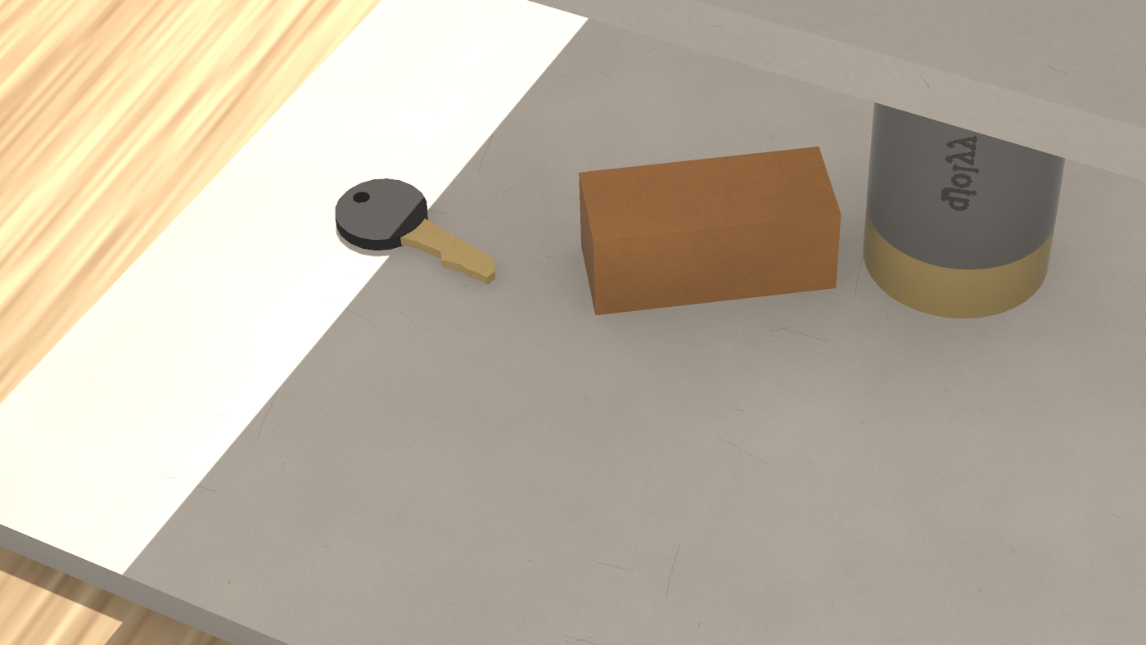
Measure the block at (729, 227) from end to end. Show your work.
Physical size: about 5.8 cm
Edges: (581, 244), (839, 215)
Size in the image = sqrt((839 - 581)^2 + (244 - 215)^2) = 260 px
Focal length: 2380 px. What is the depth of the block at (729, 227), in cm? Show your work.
Distance from the camera = focal length * physical size / size in the image = 2380 * 5.8 / 260 = 53.1 cm
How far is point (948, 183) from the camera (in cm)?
50.5
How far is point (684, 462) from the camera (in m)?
0.502
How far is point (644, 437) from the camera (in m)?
0.508
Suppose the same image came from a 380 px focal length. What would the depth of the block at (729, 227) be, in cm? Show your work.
Distance from the camera = focal length * physical size / size in the image = 380 * 5.8 / 260 = 8.5 cm
